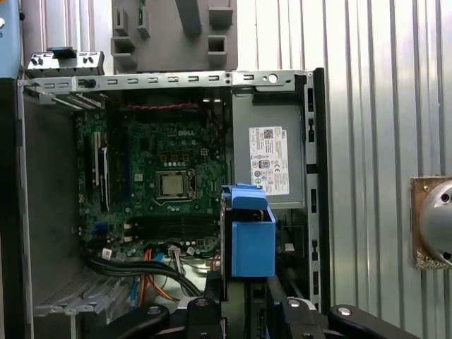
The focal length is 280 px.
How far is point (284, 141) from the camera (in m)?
0.317
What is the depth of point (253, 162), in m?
0.317
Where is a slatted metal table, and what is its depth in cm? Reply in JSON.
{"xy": [381, 106], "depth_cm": 47.7}
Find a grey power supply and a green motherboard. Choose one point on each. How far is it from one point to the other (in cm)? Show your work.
Grey power supply: at (272, 159), depth ≈ 31.7 cm
Green motherboard: at (170, 177), depth ≈ 45.2 cm
Difference in the image plane ≈ 14.4 cm
Depth difference = 45.2 − 31.7 = 13.5 cm
Total distance = √(difference in the image plane² + depth difference²) = √(14.4² + 13.5²) = 19.7 cm
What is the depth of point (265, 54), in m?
0.475
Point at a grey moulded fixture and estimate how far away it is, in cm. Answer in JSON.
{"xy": [177, 36], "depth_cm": 46.6}
